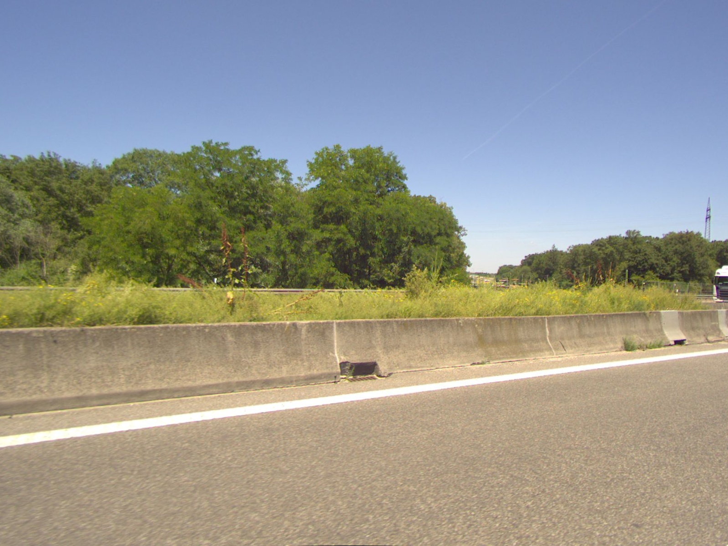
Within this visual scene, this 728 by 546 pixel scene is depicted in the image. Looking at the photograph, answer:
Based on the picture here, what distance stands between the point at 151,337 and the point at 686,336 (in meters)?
13.5

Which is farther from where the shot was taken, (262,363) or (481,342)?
(481,342)

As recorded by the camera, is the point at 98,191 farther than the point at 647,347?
Yes

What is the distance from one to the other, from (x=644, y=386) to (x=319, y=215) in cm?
3995

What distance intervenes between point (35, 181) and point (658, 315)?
66616 mm

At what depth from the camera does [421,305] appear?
868cm

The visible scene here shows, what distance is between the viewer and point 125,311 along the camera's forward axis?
584 cm

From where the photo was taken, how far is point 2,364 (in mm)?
4992

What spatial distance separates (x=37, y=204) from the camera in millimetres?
45138

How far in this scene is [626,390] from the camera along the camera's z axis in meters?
6.60

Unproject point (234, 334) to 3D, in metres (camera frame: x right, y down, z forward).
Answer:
(-1.86, 0.84, 6.34)

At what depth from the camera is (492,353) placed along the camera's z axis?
8.76 metres

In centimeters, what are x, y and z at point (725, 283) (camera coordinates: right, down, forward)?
(3826, 109, 4845)

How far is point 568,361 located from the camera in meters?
8.90

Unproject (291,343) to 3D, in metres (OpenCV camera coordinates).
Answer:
(-1.10, 1.03, 6.77)

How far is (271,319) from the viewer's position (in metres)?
6.91

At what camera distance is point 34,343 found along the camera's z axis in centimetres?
511

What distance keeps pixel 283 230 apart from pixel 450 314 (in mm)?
25389

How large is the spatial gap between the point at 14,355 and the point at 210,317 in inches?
93.8

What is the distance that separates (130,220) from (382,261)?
22903 mm

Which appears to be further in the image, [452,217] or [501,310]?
[452,217]

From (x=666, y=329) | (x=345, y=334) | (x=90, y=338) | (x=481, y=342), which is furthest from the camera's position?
(x=666, y=329)

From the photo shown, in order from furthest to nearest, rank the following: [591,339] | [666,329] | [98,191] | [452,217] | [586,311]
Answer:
1. [98,191]
2. [452,217]
3. [666,329]
4. [586,311]
5. [591,339]
